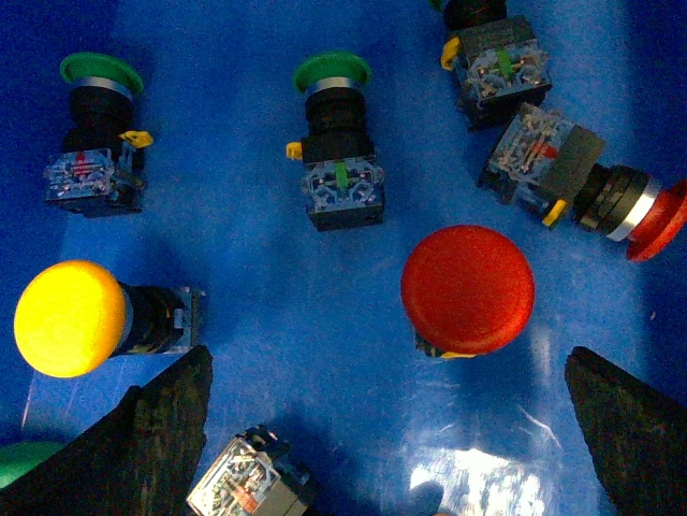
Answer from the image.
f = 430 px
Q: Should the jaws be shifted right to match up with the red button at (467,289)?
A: yes
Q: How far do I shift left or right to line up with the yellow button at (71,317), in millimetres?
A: 92 mm left, roughly.
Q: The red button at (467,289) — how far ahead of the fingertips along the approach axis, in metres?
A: Around 0.020 m to go.
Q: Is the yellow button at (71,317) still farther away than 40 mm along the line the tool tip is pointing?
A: no
